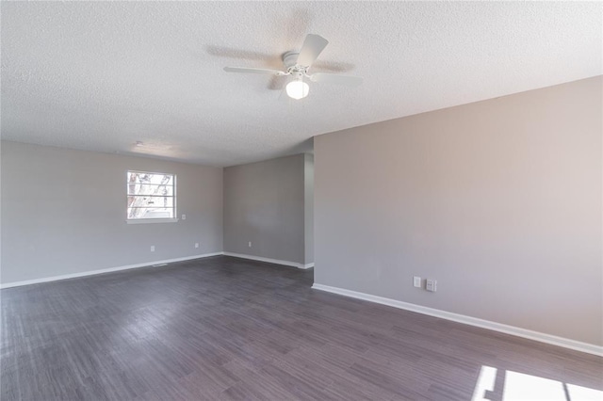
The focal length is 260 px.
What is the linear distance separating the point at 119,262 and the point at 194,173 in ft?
8.67

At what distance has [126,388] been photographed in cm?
188

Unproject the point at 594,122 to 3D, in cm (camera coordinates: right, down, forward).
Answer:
(261, -69, 235)

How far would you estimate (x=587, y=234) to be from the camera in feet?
7.74

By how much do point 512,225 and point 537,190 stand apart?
402 mm

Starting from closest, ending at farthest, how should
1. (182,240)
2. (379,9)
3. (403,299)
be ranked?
(379,9), (403,299), (182,240)

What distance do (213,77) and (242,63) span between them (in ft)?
1.25

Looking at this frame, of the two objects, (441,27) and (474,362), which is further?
(474,362)

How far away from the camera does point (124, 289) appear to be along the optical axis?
13.8 feet

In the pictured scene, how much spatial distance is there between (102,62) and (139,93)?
579 mm

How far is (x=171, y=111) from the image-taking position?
3.15 meters

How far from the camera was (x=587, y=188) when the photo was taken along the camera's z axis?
93.4 inches

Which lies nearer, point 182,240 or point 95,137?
point 95,137

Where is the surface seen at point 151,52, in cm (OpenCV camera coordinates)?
(-111, -110, 195)

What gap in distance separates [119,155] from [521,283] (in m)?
6.99

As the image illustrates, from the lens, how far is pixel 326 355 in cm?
230

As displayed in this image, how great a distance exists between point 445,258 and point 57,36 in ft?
13.0

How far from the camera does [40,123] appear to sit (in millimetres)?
3506

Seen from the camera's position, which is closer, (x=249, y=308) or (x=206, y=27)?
(x=206, y=27)

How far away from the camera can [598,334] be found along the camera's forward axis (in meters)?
2.30

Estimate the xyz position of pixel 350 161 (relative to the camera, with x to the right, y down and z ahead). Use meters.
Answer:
(0.72, -0.57, 3.84)

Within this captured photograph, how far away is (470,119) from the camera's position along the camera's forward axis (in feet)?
9.55

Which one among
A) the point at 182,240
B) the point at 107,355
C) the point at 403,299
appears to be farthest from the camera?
the point at 182,240
